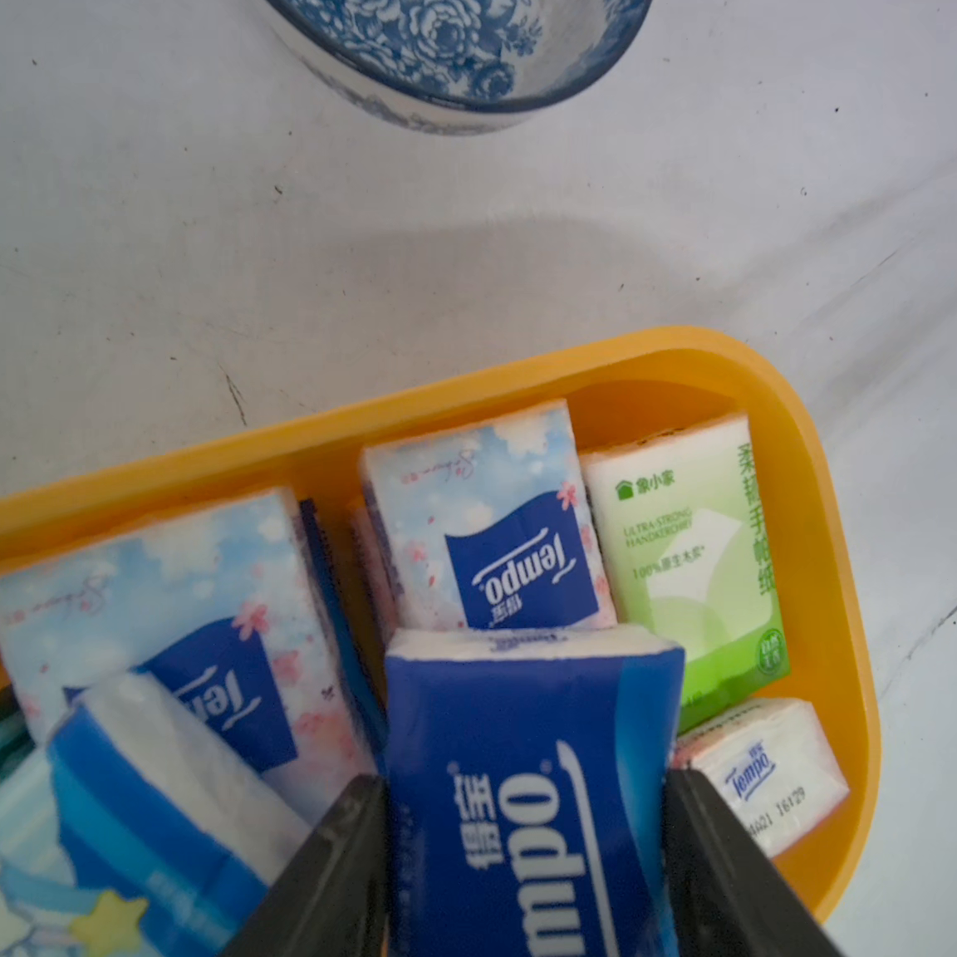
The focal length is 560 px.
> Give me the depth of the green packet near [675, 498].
It's 13.7 centimetres away.
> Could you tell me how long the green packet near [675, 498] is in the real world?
I make the green packet near [675, 498] about 6.9 centimetres.
